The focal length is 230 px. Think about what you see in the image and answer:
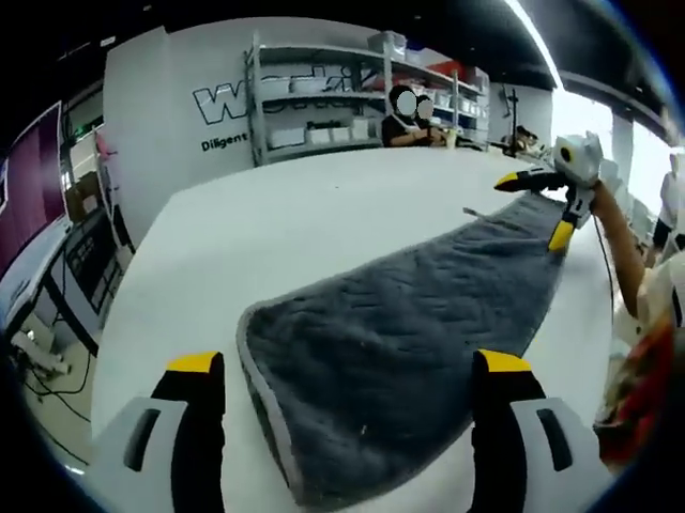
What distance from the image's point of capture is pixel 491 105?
9.030 feet

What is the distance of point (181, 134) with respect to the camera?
1.59m

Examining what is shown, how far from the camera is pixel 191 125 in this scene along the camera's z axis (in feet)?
5.31
